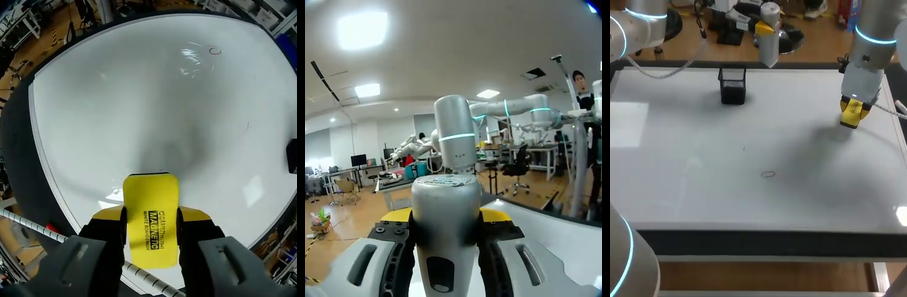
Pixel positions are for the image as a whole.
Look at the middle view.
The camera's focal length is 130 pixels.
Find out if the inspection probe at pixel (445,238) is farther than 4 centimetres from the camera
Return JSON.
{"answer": true}
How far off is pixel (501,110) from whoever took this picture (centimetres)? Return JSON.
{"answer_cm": 69.7}
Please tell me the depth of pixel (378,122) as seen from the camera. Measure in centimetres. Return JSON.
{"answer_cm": 424.9}
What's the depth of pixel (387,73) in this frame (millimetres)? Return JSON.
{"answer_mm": 2047}
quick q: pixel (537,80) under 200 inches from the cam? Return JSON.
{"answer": true}
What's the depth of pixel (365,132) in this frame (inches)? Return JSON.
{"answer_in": 156.7}
